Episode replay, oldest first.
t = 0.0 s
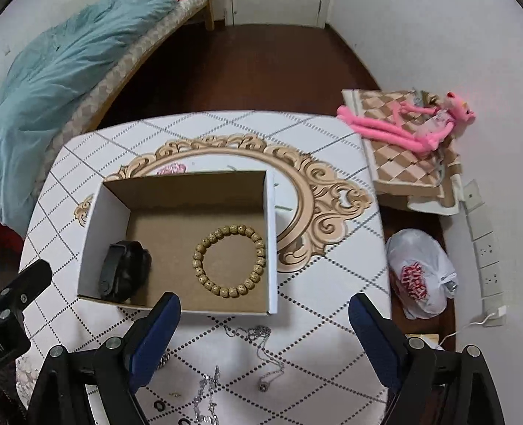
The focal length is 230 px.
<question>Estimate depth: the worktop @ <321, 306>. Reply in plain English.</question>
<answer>The depth is 21.1 centimetres.</answer>
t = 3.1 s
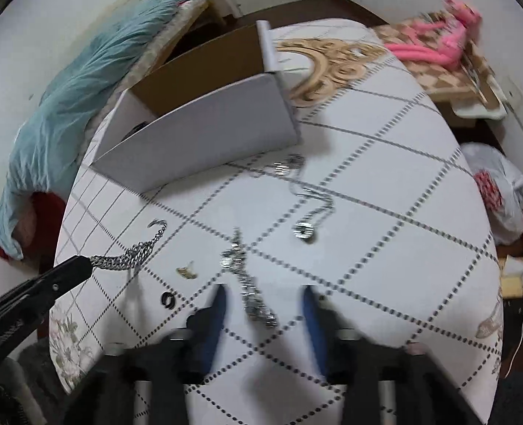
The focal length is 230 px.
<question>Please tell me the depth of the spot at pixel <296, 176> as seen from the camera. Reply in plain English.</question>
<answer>It's about 16.5 centimetres away.</answer>
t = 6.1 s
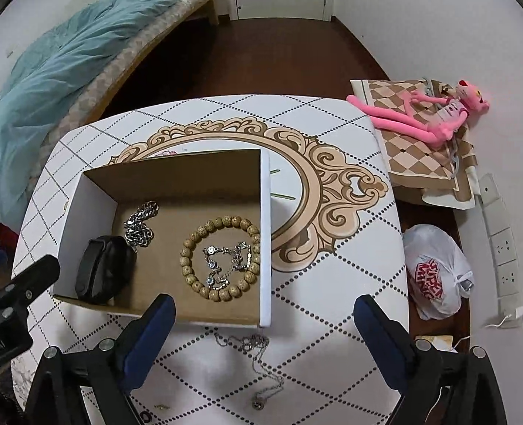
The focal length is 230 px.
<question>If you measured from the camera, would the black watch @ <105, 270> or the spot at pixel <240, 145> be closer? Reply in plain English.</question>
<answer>Going with the black watch @ <105, 270>.</answer>
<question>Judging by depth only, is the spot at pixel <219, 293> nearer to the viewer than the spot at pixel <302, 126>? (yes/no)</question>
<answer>Yes</answer>
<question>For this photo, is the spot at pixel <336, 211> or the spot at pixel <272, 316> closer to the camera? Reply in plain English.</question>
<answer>The nearer one is the spot at pixel <272, 316>.</answer>
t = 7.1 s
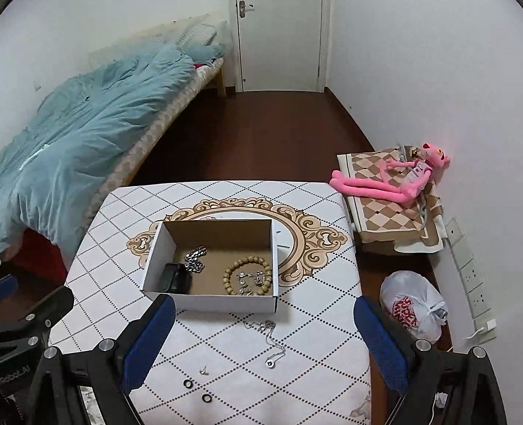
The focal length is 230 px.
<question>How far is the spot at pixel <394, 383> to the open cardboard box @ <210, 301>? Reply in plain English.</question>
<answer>~24.5 centimetres</answer>
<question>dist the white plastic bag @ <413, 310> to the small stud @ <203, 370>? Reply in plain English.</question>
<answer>Close to 58.5 centimetres.</answer>
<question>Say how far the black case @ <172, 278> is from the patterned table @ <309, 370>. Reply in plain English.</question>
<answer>It's about 22.7 centimetres.</answer>
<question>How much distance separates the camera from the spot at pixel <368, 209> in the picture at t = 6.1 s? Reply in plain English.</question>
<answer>21.3 centimetres.</answer>
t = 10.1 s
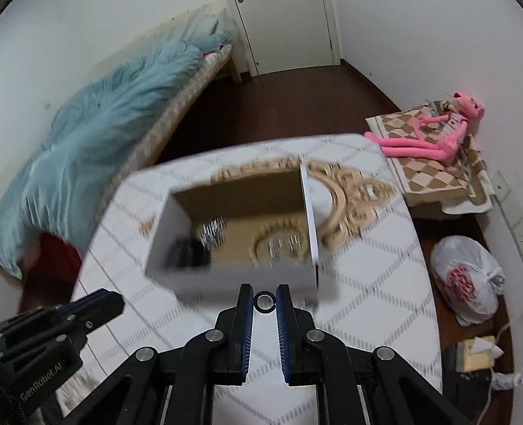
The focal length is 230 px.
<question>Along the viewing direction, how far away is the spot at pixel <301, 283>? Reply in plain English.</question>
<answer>Estimated at 21.7 centimetres.</answer>
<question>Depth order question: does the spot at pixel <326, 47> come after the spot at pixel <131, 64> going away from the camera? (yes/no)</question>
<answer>Yes</answer>
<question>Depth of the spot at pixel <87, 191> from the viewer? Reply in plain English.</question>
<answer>It's roughly 39.6 centimetres from the lens.</answer>
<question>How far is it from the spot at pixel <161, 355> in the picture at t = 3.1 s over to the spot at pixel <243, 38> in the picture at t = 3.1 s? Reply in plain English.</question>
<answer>25.7 centimetres</answer>
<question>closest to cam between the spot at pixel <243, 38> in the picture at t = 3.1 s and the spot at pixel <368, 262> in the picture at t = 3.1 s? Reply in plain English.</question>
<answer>The spot at pixel <368, 262> in the picture at t = 3.1 s is in front.</answer>
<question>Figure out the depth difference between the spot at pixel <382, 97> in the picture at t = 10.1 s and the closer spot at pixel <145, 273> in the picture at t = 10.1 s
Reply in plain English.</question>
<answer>104.2 centimetres more distance.</answer>
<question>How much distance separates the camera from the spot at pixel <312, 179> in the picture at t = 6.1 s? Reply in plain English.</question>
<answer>The camera is 23.1 centimetres from the spot at pixel <312, 179> in the picture at t = 6.1 s.</answer>
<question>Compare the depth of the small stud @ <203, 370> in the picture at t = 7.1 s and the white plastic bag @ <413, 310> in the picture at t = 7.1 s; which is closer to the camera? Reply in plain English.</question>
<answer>the small stud</answer>
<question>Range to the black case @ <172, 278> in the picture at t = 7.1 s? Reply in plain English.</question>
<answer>The depth is 29.1 centimetres.</answer>
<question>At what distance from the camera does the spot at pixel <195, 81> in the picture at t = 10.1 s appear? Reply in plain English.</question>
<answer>About 99.4 centimetres from the camera.</answer>
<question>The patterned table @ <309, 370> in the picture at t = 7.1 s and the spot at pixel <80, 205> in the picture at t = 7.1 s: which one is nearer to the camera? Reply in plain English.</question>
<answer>Should be the patterned table @ <309, 370> in the picture at t = 7.1 s.</answer>
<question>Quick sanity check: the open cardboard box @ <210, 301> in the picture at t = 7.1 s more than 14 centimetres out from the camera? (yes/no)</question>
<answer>Yes</answer>
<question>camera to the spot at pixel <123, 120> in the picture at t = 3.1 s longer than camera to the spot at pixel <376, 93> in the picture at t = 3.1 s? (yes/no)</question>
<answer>Yes</answer>
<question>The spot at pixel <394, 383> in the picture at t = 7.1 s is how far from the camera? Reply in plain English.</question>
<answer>Somewhere near 5.6 centimetres.</answer>
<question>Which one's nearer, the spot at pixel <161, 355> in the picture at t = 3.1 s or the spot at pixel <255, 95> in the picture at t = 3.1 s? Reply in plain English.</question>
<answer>That's the spot at pixel <161, 355> in the picture at t = 3.1 s.</answer>
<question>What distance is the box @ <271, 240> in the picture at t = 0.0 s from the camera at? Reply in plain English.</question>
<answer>Its depth is about 16.8 centimetres.</answer>
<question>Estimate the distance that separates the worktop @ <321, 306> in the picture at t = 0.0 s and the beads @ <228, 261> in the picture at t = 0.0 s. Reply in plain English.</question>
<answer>That's roughly 10.7 centimetres.</answer>
